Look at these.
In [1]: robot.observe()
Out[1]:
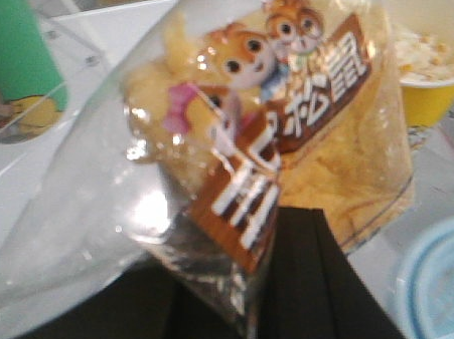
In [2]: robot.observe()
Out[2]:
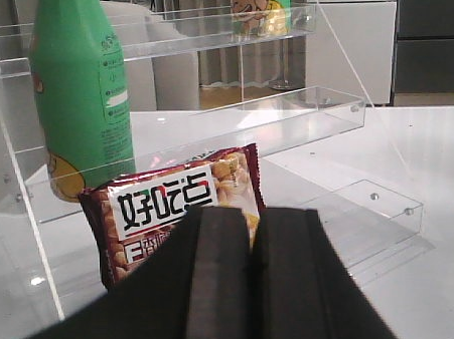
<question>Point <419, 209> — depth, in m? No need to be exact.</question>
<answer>0.54 m.</answer>
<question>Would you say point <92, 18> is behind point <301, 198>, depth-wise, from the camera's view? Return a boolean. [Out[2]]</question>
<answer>False</answer>
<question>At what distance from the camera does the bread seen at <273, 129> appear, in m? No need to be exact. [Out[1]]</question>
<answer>0.10 m.</answer>
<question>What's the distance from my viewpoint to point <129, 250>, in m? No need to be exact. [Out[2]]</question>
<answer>0.35 m.</answer>
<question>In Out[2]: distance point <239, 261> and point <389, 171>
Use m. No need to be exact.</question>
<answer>0.60 m.</answer>
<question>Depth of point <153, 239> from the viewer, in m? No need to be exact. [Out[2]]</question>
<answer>0.36 m.</answer>
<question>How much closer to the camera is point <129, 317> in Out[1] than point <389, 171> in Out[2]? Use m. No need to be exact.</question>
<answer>0.58 m.</answer>
